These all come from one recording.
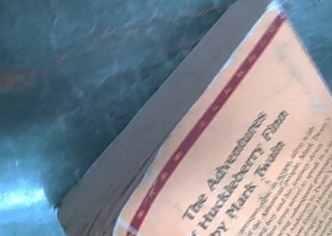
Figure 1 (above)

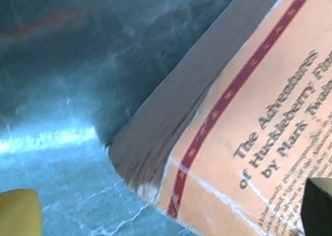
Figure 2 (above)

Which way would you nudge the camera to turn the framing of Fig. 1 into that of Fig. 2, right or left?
left
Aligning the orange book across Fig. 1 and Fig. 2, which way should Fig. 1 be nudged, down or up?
up
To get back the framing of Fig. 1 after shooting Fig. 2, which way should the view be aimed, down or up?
up
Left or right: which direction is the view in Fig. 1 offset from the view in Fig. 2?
right
